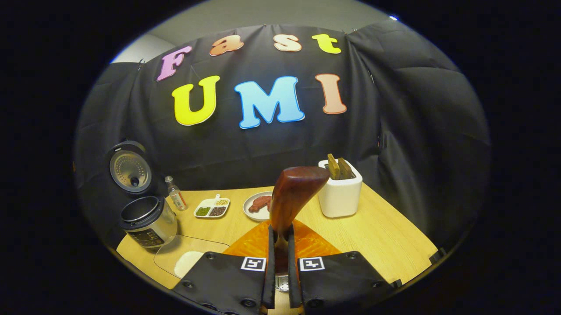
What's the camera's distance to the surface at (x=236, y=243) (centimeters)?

About 8.6 cm.

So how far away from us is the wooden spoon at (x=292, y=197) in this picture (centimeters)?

I'd estimate 8.5 cm.

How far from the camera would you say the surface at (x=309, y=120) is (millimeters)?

Approximately 783 mm.

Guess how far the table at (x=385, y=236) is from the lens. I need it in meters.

I'd estimate 0.265 m.

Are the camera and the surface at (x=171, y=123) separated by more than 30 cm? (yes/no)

Yes

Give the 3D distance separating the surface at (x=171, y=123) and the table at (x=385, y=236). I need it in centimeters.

Straight line: 118.4 cm.

